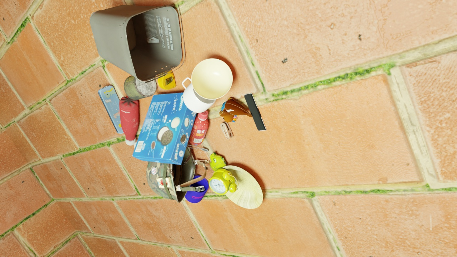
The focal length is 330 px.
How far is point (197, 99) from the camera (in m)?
0.98
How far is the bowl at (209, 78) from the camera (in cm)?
96.3
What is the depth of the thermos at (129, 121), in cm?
134.5
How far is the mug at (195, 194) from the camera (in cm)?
131.1
